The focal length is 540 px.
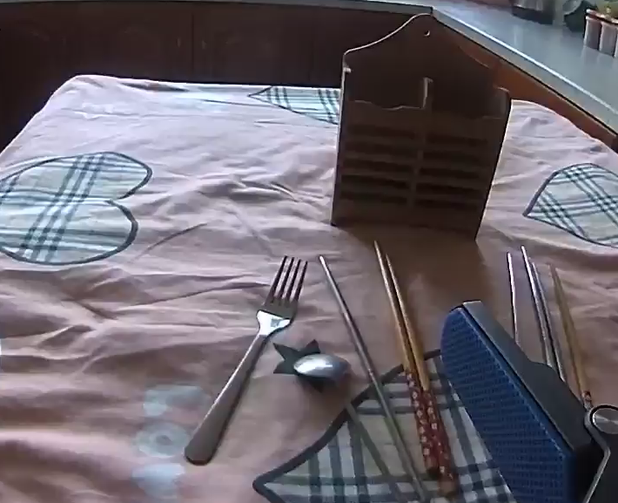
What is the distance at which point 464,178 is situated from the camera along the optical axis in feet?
1.50

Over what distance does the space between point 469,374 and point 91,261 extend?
33.6cm

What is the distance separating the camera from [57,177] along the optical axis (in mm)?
488

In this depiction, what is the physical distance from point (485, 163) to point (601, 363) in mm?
199

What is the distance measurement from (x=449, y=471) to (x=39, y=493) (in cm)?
21.4

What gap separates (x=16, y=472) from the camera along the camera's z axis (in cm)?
23.4

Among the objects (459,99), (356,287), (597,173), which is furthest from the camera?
(597,173)

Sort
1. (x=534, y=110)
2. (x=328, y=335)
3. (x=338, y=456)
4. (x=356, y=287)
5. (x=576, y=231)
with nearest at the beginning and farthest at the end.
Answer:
1. (x=338, y=456)
2. (x=328, y=335)
3. (x=356, y=287)
4. (x=576, y=231)
5. (x=534, y=110)

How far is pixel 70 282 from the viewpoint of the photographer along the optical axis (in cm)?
36.3

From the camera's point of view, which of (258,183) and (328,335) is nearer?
(328,335)

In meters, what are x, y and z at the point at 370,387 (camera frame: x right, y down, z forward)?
(0.040, 0.085, 0.327)

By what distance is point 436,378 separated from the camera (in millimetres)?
337

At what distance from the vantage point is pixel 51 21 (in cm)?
133.6

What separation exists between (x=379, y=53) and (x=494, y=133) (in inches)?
4.98

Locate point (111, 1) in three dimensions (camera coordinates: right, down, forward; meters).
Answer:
(-0.552, -0.704, 1.334)

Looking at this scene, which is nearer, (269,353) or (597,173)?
(269,353)

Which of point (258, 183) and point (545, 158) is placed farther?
point (545, 158)

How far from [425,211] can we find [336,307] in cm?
14.3

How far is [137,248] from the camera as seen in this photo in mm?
408

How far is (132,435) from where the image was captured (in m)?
0.27

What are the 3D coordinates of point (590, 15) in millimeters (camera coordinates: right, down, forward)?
(775, -569, 1186)

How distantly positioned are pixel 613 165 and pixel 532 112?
202 mm

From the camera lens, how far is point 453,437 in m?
0.30
